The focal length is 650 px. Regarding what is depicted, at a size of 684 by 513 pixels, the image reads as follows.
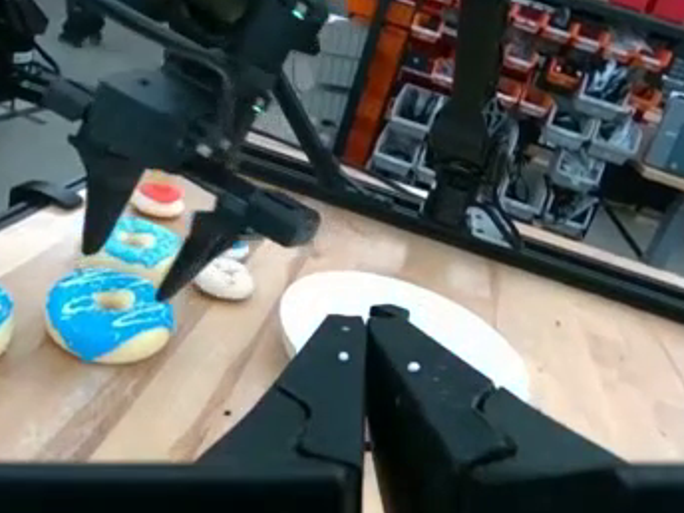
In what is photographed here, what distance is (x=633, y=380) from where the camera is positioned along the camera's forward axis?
0.61 metres

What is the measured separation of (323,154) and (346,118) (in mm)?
1964

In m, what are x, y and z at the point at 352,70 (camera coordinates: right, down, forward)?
(0.041, -0.788, 2.684)

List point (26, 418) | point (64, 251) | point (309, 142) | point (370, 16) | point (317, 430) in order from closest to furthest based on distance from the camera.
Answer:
point (317, 430)
point (26, 418)
point (64, 251)
point (309, 142)
point (370, 16)

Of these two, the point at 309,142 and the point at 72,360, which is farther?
the point at 309,142

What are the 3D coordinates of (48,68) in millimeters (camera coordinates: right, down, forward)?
(-424, -271, 883)

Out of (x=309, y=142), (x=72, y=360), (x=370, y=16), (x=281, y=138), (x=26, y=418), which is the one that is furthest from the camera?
(x=370, y=16)

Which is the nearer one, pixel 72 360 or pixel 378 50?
pixel 72 360

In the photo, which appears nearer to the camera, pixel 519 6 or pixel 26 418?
pixel 26 418

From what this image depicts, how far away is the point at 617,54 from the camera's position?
211.9 cm

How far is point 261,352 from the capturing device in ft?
1.52

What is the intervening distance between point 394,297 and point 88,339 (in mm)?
269

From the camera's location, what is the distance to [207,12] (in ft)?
1.04

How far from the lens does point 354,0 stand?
2616mm

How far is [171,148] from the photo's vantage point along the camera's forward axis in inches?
12.06

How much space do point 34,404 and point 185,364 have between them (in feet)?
0.33

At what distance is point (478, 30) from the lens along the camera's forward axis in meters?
0.62

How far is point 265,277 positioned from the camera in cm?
56.7

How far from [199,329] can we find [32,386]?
0.427 feet

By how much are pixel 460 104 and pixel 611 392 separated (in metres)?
0.32

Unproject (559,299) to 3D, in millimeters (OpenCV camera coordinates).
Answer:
(241, 47, 737)

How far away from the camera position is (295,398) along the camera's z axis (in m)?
0.07

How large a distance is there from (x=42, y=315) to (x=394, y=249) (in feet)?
1.31
